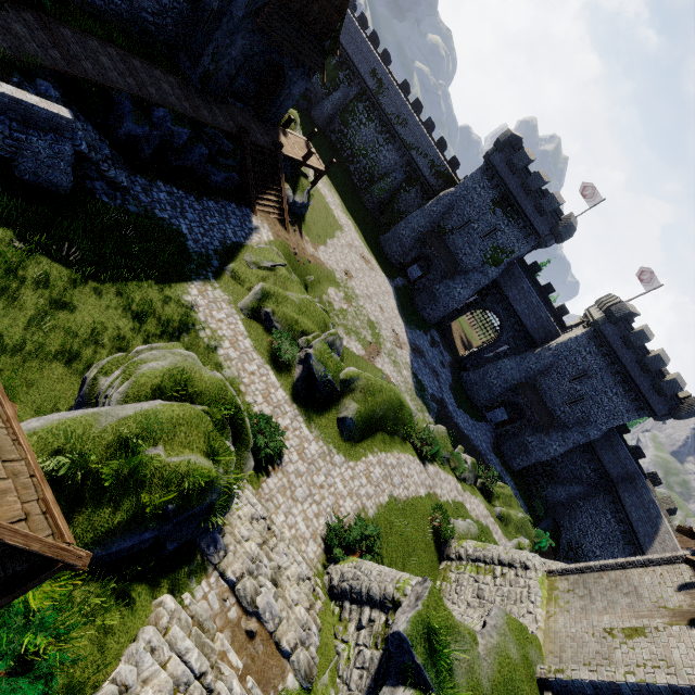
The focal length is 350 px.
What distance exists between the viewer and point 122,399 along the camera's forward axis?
873cm

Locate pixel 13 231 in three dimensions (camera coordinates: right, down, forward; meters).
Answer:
(-10.75, -3.72, 11.19)

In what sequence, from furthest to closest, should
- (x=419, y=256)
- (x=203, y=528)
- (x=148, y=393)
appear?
(x=419, y=256)
(x=148, y=393)
(x=203, y=528)

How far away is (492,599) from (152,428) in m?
15.3

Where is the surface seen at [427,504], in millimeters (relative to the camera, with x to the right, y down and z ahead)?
(4335, 8523, 18875)

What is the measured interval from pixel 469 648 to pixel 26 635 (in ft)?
34.2

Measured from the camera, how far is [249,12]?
56.9 feet

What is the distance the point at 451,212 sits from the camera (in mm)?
38375

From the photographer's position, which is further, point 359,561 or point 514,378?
point 514,378

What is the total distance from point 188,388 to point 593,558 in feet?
137

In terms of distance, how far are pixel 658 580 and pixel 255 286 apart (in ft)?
65.6

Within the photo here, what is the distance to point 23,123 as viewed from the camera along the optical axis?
1122 cm

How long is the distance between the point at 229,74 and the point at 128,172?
9.10 meters

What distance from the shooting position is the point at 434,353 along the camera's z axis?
38719 millimetres

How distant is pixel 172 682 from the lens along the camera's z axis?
6188 mm

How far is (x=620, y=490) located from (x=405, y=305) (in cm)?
2897

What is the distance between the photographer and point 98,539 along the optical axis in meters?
6.25

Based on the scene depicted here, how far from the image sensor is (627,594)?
12.5 metres

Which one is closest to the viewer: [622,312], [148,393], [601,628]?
[148,393]

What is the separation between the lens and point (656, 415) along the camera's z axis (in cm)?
3250

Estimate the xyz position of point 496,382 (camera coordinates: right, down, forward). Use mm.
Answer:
(16597, 3923, 38625)

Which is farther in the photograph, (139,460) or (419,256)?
(419,256)

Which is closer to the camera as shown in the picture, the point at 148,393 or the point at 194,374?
the point at 148,393
